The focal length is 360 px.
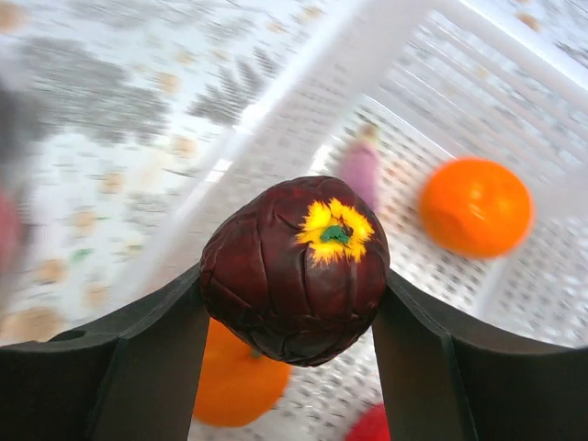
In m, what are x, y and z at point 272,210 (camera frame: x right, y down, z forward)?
(-0.007, -0.004, 0.116)

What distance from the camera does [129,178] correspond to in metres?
0.279

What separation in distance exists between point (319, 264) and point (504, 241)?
0.211 metres

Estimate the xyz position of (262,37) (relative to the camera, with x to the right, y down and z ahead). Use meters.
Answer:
(-0.029, -0.169, 0.323)

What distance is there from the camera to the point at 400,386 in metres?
0.102

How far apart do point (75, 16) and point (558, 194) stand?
0.433 m

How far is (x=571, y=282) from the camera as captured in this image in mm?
322

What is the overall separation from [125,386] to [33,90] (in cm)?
30.3

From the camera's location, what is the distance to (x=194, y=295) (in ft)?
0.380

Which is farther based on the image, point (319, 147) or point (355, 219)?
point (319, 147)

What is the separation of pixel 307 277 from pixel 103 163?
238 mm

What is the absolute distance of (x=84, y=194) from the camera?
27.1cm

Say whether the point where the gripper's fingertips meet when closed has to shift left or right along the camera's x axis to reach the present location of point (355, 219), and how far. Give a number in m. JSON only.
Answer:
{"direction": "right", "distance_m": 0.021}

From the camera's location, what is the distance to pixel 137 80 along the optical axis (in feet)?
0.969

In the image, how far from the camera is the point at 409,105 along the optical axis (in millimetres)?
323

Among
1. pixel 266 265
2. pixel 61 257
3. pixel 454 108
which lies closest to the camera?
pixel 266 265

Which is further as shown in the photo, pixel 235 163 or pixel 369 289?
pixel 235 163

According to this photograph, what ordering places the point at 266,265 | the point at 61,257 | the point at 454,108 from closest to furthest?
the point at 266,265 → the point at 61,257 → the point at 454,108

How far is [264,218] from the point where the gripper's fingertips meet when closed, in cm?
4.1

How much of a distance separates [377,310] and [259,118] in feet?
0.754

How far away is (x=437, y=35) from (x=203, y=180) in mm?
208

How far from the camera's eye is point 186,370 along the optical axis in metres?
0.108

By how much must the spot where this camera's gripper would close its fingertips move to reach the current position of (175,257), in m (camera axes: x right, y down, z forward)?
(-0.089, 0.006, 0.125)

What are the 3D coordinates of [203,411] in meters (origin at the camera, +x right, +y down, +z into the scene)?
(-0.055, 0.114, 0.218)

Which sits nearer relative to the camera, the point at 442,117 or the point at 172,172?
the point at 172,172

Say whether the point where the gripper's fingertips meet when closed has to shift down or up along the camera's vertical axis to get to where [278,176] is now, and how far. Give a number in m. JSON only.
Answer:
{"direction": "up", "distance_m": 0.059}

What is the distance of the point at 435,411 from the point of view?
0.078m
